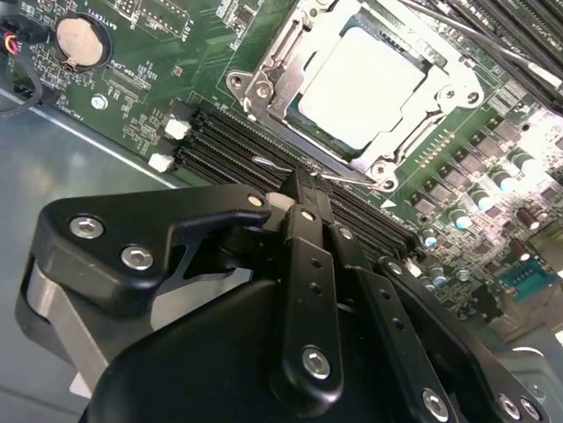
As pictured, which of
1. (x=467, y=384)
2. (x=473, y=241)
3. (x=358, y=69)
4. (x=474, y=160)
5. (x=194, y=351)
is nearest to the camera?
(x=194, y=351)

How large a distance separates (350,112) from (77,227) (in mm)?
126

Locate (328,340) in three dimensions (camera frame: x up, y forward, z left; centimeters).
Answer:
(-2.5, 6.9, -0.9)

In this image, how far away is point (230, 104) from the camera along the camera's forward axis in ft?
0.555

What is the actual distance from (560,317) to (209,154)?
20.9 cm

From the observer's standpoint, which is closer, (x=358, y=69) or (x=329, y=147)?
(x=358, y=69)

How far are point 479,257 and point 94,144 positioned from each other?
0.740ft

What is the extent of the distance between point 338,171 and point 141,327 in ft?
0.448

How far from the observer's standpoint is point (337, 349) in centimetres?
6.8

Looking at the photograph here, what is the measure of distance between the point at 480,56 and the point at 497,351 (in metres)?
0.161

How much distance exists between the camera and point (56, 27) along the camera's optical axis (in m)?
0.154

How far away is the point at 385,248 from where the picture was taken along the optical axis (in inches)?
8.17

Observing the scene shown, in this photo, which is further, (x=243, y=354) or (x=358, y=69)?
(x=358, y=69)

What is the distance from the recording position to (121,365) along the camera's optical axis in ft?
0.177

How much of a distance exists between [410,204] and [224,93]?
0.370ft

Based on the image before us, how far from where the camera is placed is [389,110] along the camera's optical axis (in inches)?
6.26

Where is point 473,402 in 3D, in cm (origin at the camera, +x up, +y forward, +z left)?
(-4.4, 8.1, -4.5)

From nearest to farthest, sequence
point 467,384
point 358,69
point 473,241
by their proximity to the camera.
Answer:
point 467,384 → point 358,69 → point 473,241

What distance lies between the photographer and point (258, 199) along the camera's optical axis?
0.114 m

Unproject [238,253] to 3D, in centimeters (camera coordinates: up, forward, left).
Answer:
(-1.3, 10.8, 1.3)

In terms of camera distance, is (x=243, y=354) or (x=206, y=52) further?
(x=206, y=52)

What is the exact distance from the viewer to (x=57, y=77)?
167 millimetres

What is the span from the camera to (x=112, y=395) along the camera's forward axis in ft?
0.164
